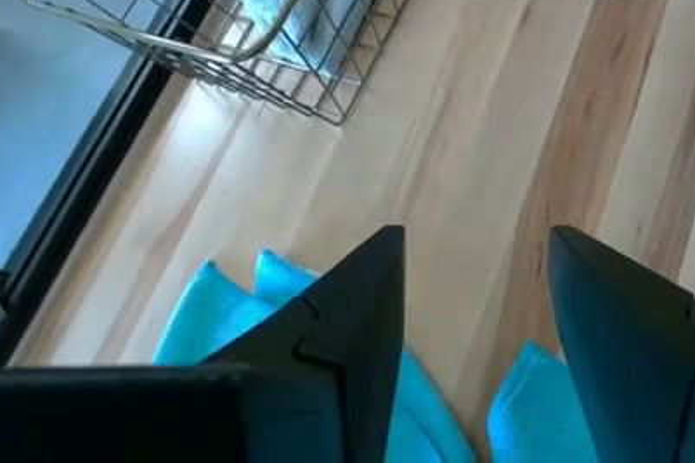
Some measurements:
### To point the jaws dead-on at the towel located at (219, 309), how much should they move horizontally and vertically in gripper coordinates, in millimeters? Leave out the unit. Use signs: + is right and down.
(-146, +156)

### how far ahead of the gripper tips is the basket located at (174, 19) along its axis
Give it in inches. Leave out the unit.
15.1

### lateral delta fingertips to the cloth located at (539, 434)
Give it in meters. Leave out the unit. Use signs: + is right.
+0.040

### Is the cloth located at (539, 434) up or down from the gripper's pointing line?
down

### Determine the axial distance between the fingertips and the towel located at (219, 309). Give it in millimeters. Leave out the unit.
201

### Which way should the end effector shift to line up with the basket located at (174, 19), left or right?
left

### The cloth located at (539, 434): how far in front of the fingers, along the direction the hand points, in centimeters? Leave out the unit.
10.7

